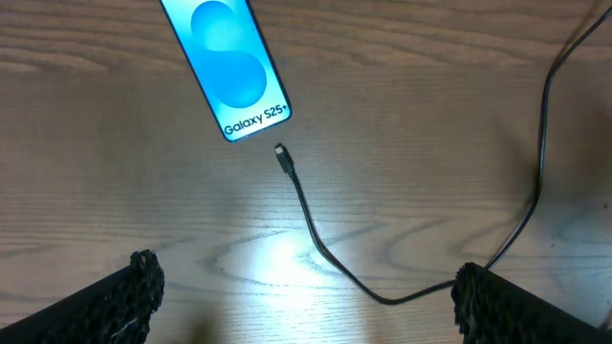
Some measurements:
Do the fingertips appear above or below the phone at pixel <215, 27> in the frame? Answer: Below.
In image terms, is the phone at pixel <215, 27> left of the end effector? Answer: yes
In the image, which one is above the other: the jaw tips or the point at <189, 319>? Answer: The jaw tips.
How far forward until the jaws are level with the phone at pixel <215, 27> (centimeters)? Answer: Approx. 24.8 centimeters.
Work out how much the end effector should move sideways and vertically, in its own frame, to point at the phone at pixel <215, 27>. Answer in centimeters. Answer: Left: 8.6 centimeters, up: 6.7 centimeters.
